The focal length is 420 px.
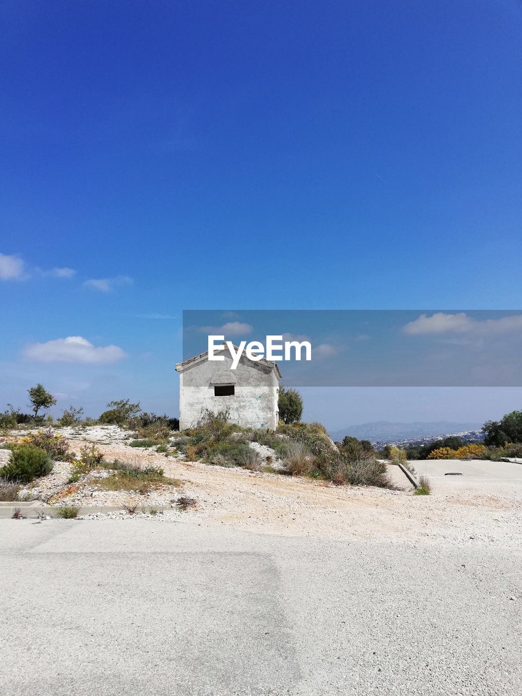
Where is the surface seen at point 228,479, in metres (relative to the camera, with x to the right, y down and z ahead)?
(-0.93, 3.79, 12.20)

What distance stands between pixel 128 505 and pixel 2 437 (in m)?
13.9

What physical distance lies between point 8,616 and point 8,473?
288 inches

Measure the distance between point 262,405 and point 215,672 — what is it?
68.6 feet

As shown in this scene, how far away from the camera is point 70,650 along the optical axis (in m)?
3.54

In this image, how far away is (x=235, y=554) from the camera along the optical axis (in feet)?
19.9

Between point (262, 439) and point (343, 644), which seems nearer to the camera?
point (343, 644)

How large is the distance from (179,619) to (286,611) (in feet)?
3.48

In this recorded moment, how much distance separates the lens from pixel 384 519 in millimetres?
8305

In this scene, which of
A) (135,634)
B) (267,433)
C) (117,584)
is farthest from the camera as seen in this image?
(267,433)

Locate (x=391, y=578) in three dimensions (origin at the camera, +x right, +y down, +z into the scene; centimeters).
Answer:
(159, 280, 515)

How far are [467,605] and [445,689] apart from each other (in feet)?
5.17

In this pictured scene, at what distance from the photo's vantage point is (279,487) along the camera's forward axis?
11.5 m

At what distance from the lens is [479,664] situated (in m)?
3.39

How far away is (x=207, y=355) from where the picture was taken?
2491cm

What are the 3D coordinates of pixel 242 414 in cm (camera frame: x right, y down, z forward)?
(-107, 379, 2416)

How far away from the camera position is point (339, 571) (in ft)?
17.7

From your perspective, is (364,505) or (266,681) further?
(364,505)

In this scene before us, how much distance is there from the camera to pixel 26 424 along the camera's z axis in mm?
26578

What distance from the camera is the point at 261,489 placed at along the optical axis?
11.1 m

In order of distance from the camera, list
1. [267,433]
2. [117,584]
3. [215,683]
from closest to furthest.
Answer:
[215,683] → [117,584] → [267,433]

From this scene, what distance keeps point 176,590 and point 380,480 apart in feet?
30.8

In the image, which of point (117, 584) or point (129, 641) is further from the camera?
point (117, 584)
